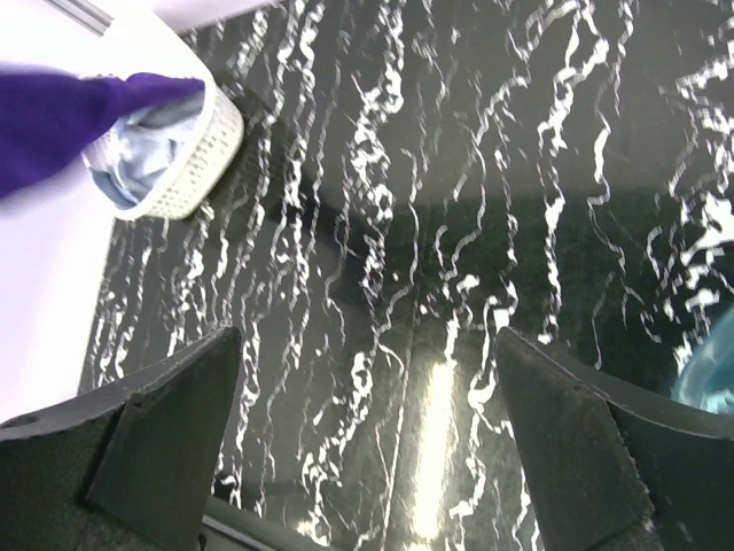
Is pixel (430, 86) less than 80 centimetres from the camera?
yes

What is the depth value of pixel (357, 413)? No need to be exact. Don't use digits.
forty-eight centimetres

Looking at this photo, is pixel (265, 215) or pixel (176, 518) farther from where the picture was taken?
pixel (265, 215)

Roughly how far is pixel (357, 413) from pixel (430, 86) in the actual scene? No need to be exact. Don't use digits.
thirty-seven centimetres

